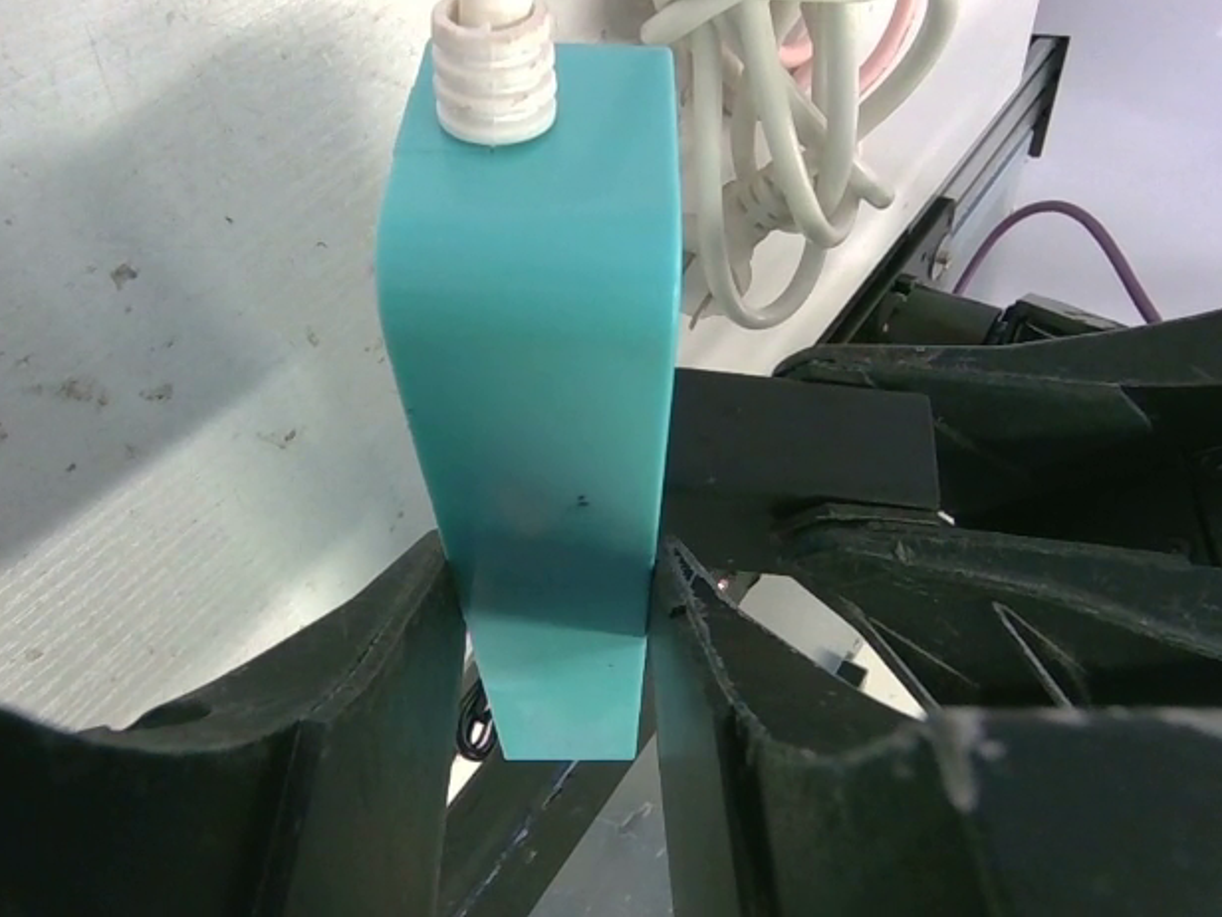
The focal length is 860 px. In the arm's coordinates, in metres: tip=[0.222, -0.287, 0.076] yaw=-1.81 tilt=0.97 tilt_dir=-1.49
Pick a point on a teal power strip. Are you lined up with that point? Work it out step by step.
Teal power strip: pixel (530, 243)
Going straight down, the gripper lands at: (307, 420)
Gap right in the picture ≈ -0.027 m, ignoring height (the point only appears right of the landing spot because of the viewpoint)
Gap up in the picture ≈ 0.070 m
Picture right, in the arm's axes = (cos(yaw), sin(yaw)) = (cos(-1.81), sin(-1.81)) = (-0.237, -0.972)
Picture up, in the arm's axes = (-sin(yaw), cos(yaw)) = (0.972, -0.237)
Move = gap right × picture right + gap up × picture up = -0.027 × (-0.237, -0.972) + 0.070 × (0.972, -0.237) = (0.074, 0.010) m
Target = tip + move = (0.222, -0.287) + (0.074, 0.010) = (0.296, -0.277) m
Distance to move = √(0.074² + 0.010²) = 0.075 m
Lined up (within 0.02 m)? 0.075 ≥ 0.02, so no
